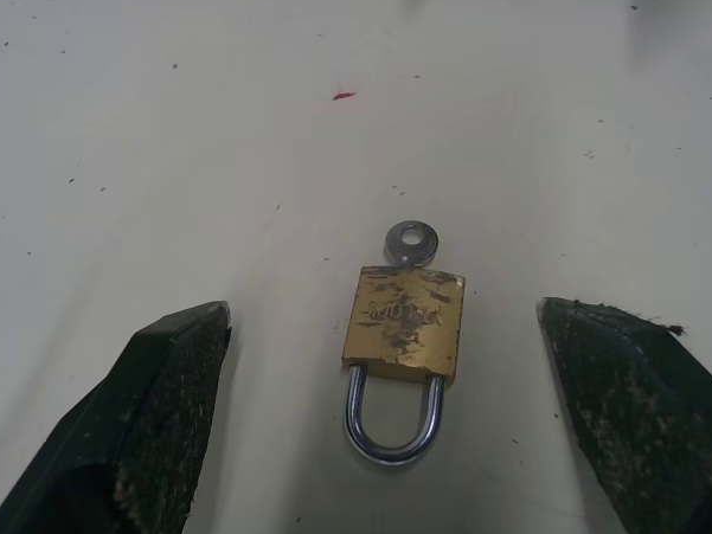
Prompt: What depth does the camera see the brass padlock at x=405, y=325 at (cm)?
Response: 9.5 cm

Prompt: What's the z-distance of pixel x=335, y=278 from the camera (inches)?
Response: 4.5 in

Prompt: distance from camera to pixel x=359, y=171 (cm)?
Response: 12.9 cm

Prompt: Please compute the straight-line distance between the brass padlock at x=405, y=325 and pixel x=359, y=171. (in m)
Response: 0.052 m

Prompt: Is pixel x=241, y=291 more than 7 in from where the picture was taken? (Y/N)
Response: N

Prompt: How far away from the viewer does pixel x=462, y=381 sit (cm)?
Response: 9.8 cm

